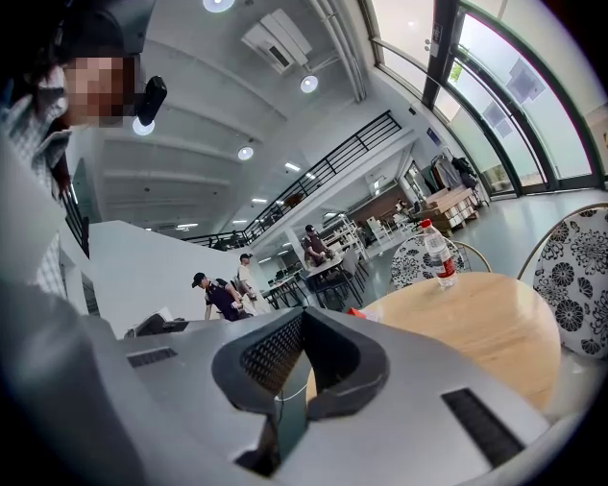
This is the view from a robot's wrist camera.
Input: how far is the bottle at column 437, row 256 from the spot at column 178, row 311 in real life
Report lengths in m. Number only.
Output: 3.44
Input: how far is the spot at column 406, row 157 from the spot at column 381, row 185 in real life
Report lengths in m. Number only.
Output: 1.80
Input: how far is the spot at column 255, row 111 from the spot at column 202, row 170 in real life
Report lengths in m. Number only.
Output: 2.96
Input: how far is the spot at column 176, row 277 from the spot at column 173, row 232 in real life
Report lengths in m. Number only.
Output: 5.17
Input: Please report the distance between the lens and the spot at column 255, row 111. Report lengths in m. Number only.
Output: 3.60
